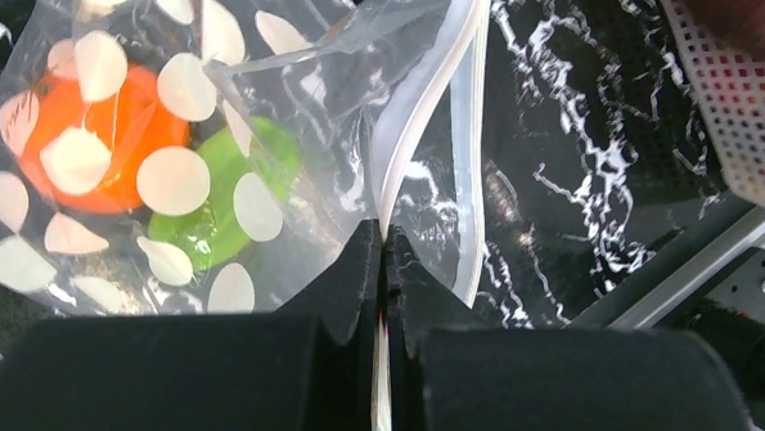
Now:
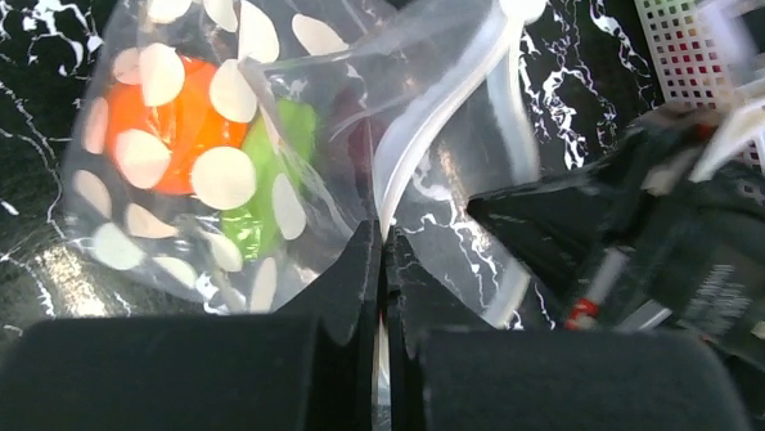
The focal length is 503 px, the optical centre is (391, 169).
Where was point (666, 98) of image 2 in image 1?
[680, 42]
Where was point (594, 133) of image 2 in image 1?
[595, 89]
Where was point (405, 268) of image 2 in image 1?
on the gripper
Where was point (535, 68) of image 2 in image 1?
[519, 19]
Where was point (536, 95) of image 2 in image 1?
[523, 50]
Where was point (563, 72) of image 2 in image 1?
[554, 22]
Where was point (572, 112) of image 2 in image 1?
[568, 66]
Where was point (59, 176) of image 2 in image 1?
out of view
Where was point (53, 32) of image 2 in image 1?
out of view
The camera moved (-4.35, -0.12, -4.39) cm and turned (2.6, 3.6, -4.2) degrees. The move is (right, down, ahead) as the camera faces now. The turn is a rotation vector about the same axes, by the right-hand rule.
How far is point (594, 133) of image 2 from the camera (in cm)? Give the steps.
In image 1: (595, 89)
Lens distortion: small
Without the rotation = (595, 89) rotated by (-2.6, -3.6, 4.2) degrees = (562, 127)
Disparity in x = 562 − 594 = -32 px
Pixels from centre = 562 − 391 = 171 px
Depth = (focal length × move right − pixels from centre × move ahead) ÷ disparity = (503 × (-4.35) − 171 × (-4.39)) ÷ (-32) = (-2188.05 − (-750.69)) ÷ (-32) = -1437.36 ÷ (-32) = 44.9 cm
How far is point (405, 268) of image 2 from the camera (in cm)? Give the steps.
In image 1: it moves with the camera, so can't triangulate
Depth by eye ≈ 10.2 cm
